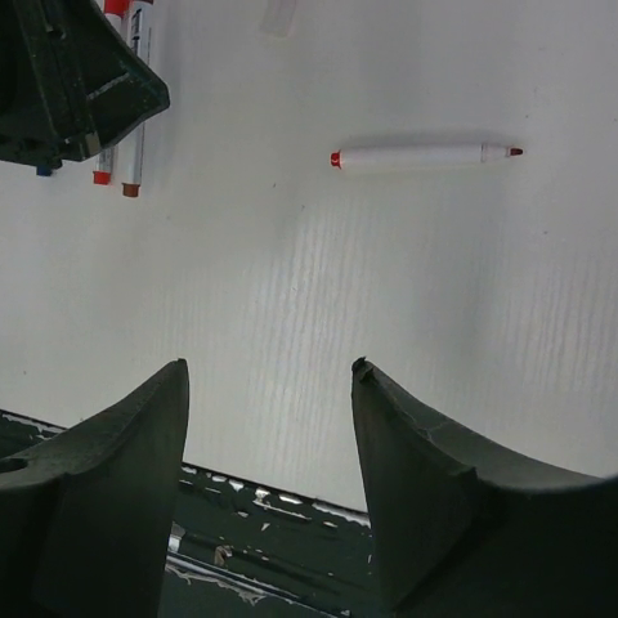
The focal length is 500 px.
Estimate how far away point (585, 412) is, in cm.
22.6
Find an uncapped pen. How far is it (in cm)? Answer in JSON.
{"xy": [424, 156], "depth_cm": 24.0}
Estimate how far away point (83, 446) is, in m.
0.084
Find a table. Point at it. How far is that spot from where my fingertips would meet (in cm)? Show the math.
Where the fingertips would meet: at (269, 367), depth ≈ 14.9 cm
Table: at (507, 322), depth ≈ 23.5 cm
Ahead = object depth − fingertip depth = 23.5 − 14.9 = 8.6 cm
Right of the fingertips ≈ 11.1 cm
Down from the fingertips ≈ -1.1 cm
Straight-line distance = √(ahead² + right² + down²) = √(8.6² + 11.1² + (-1.1)²) = 14.1 cm
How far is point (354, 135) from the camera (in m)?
0.255
